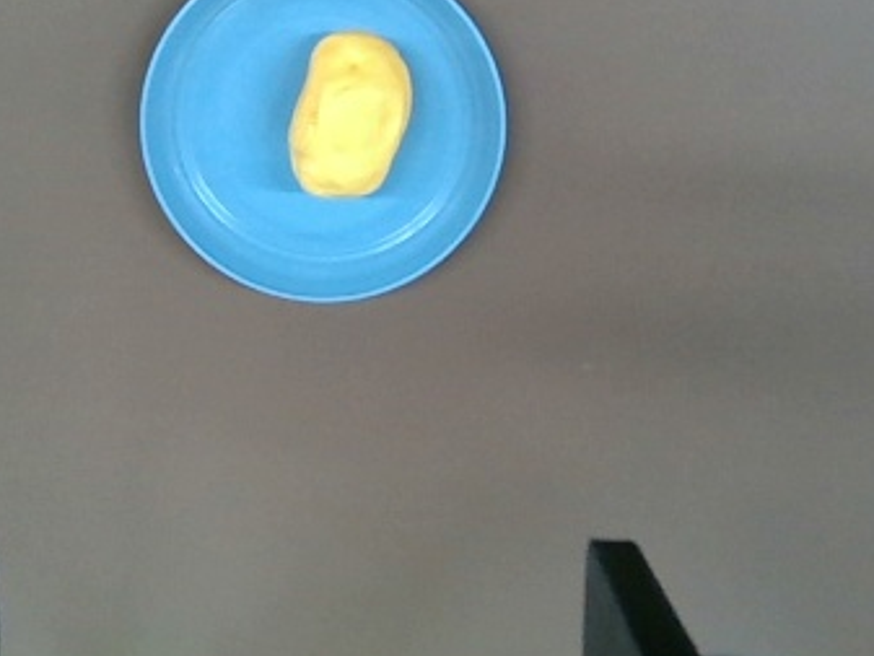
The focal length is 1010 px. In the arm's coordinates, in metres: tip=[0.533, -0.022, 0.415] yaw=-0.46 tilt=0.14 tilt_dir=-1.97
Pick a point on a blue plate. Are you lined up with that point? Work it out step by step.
Blue plate: at (232, 60)
Spot straight below the gripper: (331, 132)
Error right in the picture ≈ -0.054 m
Error up in the picture ≈ 0.030 m
Picture right, in the arm's axes = (cos(yaw), sin(yaw)) = (cos(-0.46), sin(-0.46)) = (0.896, -0.444)
Picture up, in the arm's axes = (-sin(yaw), cos(yaw)) = (0.444, 0.896)
Move = error right * picture right + error up * picture up = -0.054 * (0.896, -0.444) + 0.030 * (0.444, 0.896) = (-0.035, 0.051) m
Goal = tip + move = (0.533, -0.022) + (-0.035, 0.051) = (0.498, 0.029) m
Length of the move = sqrt((-0.035)^2 + 0.051^2) = 0.062 m
Lined up (within 0.02 m)? 0.062 >= 0.02, so no
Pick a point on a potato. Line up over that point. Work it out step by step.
Potato: at (351, 112)
Spot straight below the gripper: (331, 132)
Error right in the picture ≈ 0.011 m
Error up in the picture ≈ 0.010 m
Picture right, in the arm's axes = (cos(yaw), sin(yaw)) = (cos(-0.46), sin(-0.46)) = (0.896, -0.444)
Picture up, in the arm's axes = (-sin(yaw), cos(yaw)) = (0.444, 0.896)
Move = error right * picture right + error up * picture up = 0.011 * (0.896, -0.444) + 0.010 * (0.444, 0.896) = (0.014, 0.004) m
Goal = tip + move = (0.533, -0.022) + (0.014, 0.004) = (0.547, -0.018) m
Length of the move = sqrt(0.014^2 + 0.004^2) = 0.015 m
Lined up already (within 0.02 m)? 0.015 < 0.02, so yes
